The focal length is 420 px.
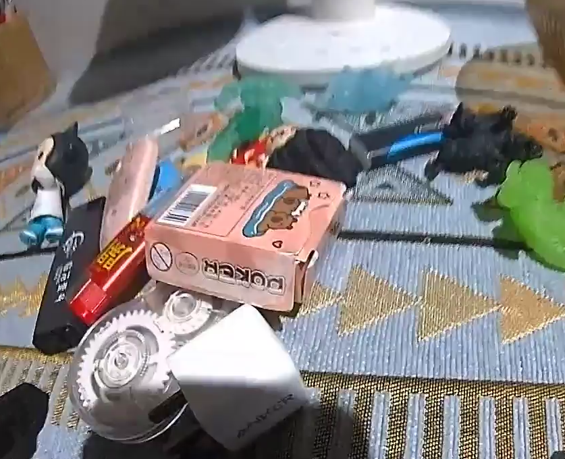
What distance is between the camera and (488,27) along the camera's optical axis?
29.4 centimetres

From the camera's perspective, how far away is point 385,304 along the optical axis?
5.20 inches

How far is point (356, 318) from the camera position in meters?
0.131

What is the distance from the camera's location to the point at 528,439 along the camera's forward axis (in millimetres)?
87

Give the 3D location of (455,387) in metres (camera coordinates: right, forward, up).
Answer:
(0.049, 0.104, -0.045)

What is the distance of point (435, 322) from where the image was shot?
0.402 ft

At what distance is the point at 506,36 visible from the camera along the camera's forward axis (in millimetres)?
279

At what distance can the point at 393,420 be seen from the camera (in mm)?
102

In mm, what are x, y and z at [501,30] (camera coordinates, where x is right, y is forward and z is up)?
(166, 290, 181)

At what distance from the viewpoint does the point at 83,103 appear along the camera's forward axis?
1.149 ft

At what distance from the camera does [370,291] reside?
0.137 meters

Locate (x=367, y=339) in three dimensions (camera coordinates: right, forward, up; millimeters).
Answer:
(26, 124, -34)

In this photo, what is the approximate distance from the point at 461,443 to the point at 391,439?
0.064ft

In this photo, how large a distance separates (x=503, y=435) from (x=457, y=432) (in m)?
0.013
